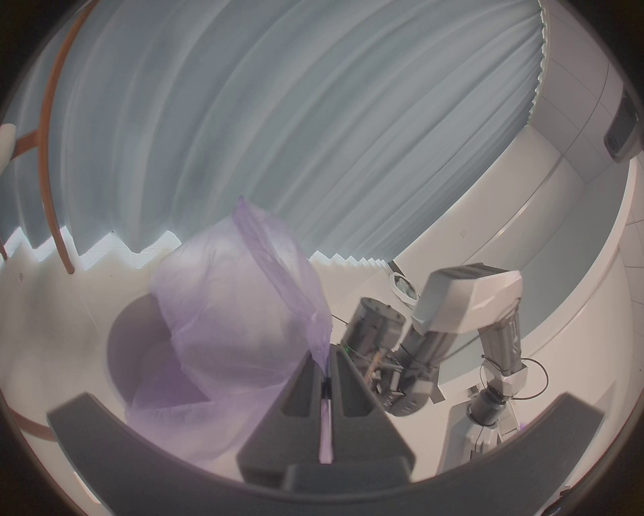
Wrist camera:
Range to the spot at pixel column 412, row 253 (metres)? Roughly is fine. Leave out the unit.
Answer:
1.88
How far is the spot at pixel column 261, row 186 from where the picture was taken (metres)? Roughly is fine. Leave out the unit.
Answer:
0.53
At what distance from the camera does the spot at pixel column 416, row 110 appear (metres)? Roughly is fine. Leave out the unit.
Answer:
0.46
